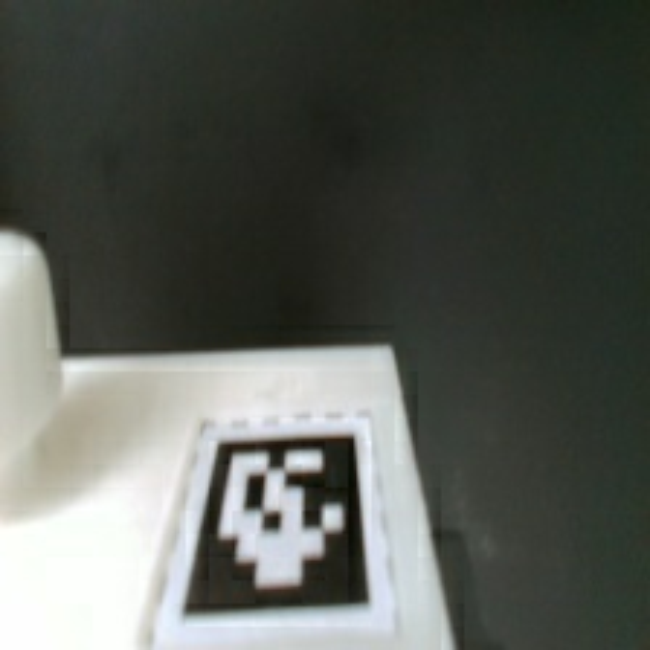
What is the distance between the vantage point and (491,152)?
4.99 inches

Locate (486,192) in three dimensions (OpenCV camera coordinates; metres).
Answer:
(0.044, -0.020, 0.129)

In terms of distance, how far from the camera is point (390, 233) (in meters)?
0.132

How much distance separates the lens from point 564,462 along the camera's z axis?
5.62 inches

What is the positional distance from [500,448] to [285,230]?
7.6cm

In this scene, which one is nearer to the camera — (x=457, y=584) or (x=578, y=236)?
(x=578, y=236)

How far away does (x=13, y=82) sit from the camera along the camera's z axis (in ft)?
0.419

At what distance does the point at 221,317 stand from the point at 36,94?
0.201 ft

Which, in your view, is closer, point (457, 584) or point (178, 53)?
point (178, 53)

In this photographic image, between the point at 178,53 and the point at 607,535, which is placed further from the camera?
the point at 607,535

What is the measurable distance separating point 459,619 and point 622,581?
53 mm

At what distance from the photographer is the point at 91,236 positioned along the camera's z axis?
13.5cm

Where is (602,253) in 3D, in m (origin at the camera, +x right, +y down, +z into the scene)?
(0.077, -0.011, 0.131)

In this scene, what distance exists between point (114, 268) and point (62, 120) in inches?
1.05

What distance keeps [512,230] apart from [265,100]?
7.2 centimetres

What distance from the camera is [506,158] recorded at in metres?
0.127

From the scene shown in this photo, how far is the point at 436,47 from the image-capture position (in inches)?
4.82

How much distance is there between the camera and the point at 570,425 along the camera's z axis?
0.461ft

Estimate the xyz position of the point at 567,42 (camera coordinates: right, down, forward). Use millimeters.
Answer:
(63, -41, 121)

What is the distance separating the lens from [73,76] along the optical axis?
12.7cm
